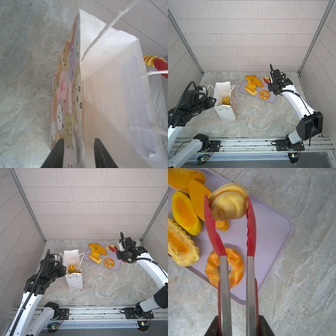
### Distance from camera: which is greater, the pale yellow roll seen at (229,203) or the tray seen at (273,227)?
The tray.

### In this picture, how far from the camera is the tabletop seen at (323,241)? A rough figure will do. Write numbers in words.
Thirty-four centimetres.

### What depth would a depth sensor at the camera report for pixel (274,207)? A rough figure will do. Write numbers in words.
Thirty-five centimetres.

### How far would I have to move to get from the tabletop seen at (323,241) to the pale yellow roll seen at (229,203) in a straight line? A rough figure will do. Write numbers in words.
Thirty-one centimetres.

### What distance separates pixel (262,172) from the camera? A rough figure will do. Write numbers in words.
Thirty-six centimetres.

